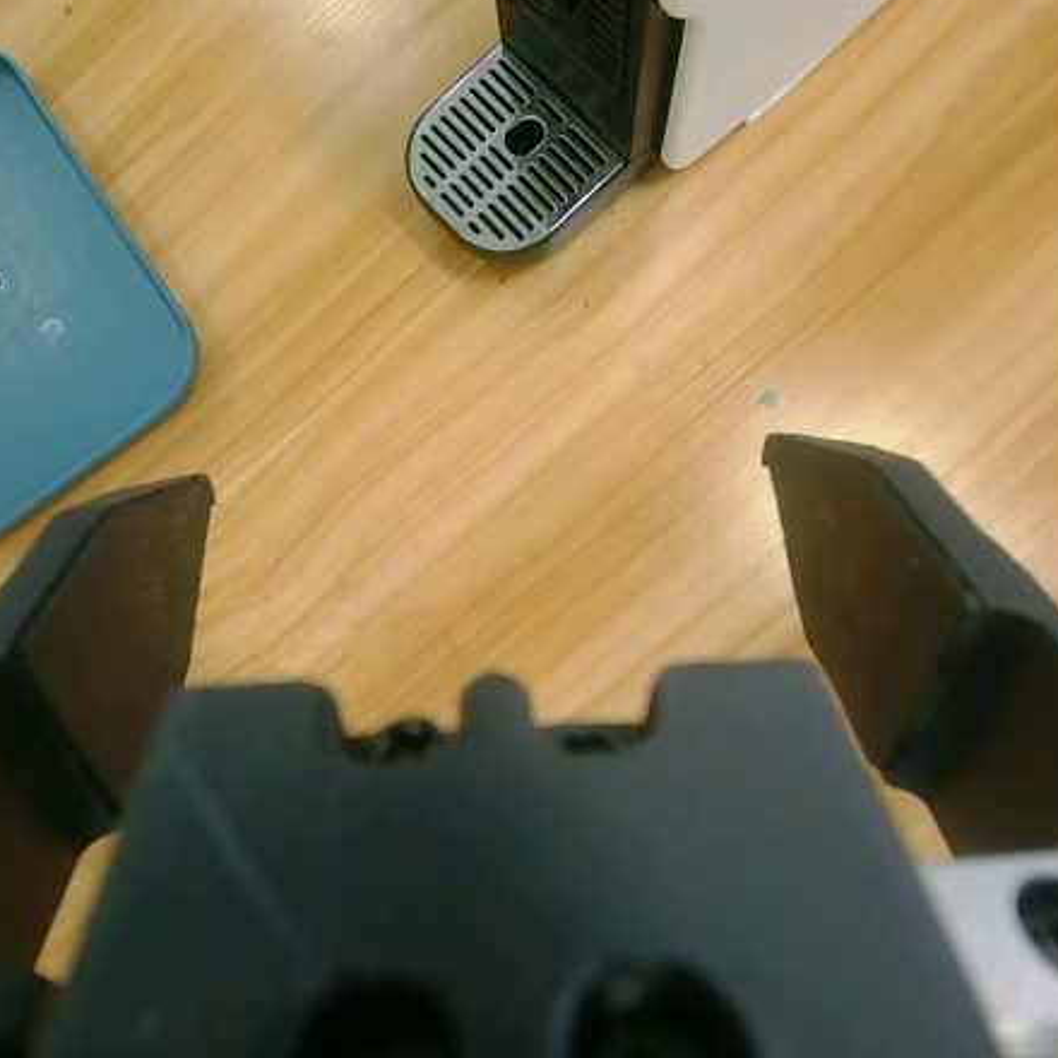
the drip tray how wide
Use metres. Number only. 0.084
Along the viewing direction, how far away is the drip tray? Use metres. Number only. 0.318
